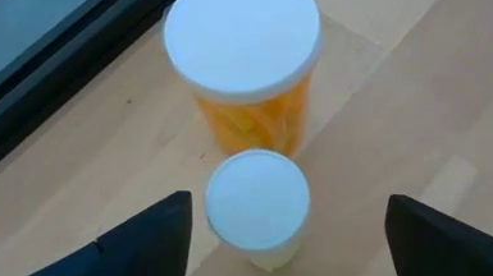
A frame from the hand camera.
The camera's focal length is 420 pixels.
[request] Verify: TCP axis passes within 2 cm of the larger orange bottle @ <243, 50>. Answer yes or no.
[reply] No
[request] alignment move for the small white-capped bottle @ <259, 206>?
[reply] Left by 0.9 cm, then up by 0.6 cm
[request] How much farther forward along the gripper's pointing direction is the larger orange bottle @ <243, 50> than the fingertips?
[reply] Approx. 2.2 cm
